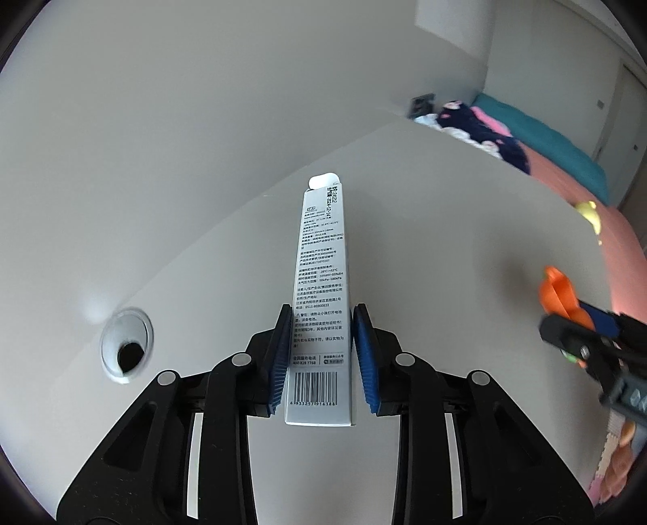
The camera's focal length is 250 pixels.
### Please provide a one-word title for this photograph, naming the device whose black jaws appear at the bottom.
Gripper

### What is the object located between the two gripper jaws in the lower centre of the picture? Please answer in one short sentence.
It is a long, narrow white carton with printed text and a barcode.

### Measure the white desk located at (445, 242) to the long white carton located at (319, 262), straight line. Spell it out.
seventeen centimetres

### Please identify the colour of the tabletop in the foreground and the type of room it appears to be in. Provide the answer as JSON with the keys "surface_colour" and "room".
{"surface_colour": "white", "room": "bedroom"}

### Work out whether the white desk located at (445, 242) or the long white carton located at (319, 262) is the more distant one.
the white desk

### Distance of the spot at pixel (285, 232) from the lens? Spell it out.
twenty-four centimetres

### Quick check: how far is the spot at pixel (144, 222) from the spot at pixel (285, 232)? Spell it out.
fourteen centimetres

